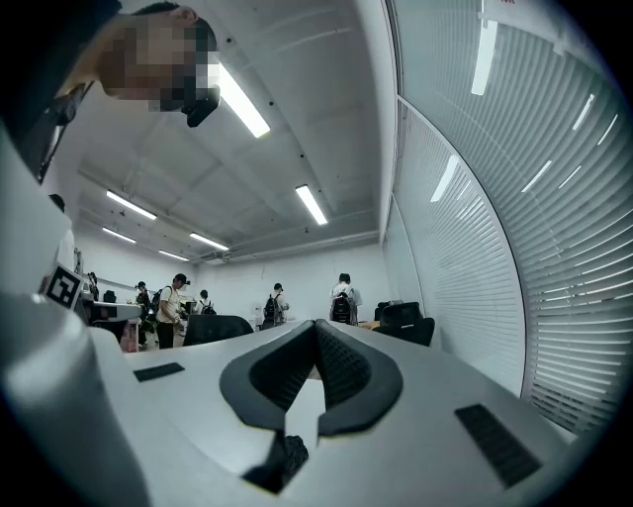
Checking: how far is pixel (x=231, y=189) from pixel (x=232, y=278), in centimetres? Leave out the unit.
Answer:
328.7
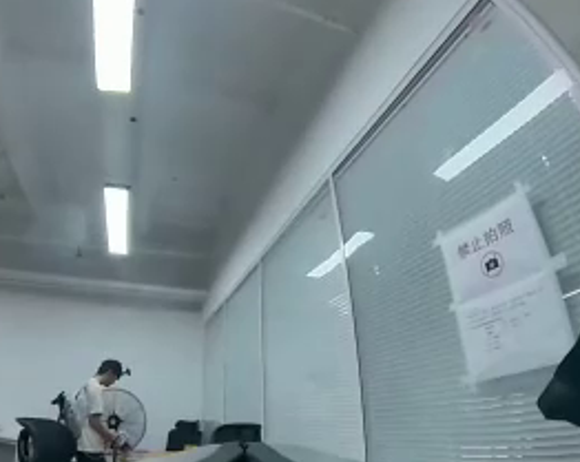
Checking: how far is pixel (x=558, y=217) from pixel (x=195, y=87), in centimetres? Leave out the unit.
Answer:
256.3
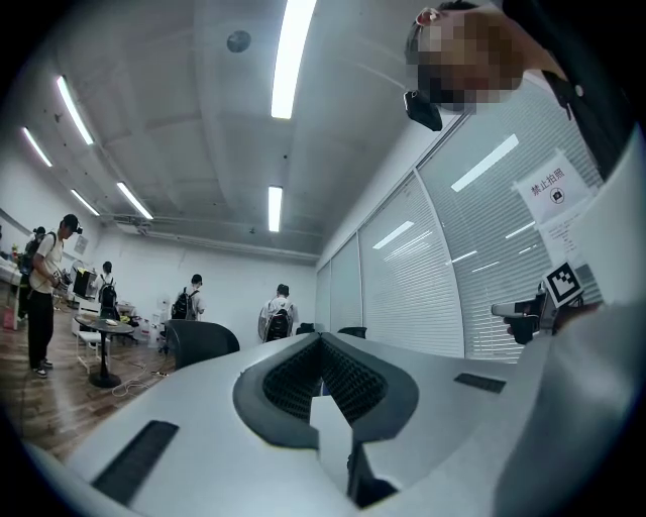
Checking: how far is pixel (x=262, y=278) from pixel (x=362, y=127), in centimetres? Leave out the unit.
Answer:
369.0
